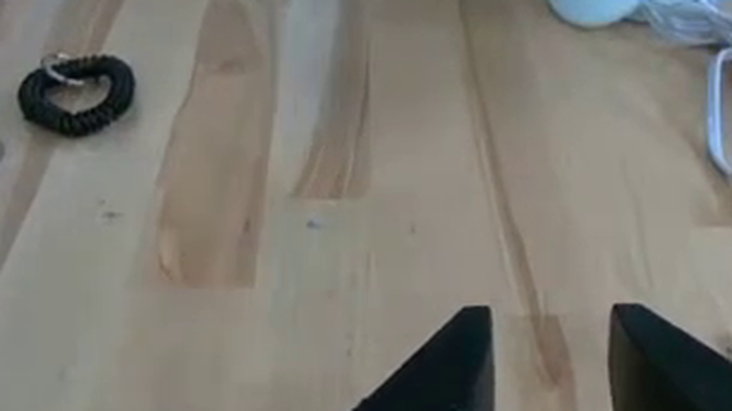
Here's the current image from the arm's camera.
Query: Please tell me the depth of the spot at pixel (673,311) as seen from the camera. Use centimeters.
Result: 28.3
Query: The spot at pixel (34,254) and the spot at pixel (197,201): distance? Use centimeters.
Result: 6.0
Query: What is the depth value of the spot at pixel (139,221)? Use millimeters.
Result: 315
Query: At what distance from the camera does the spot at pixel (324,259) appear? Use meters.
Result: 0.303
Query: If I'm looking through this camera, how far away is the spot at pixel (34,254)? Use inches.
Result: 11.9
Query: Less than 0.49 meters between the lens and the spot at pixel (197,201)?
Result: Yes.
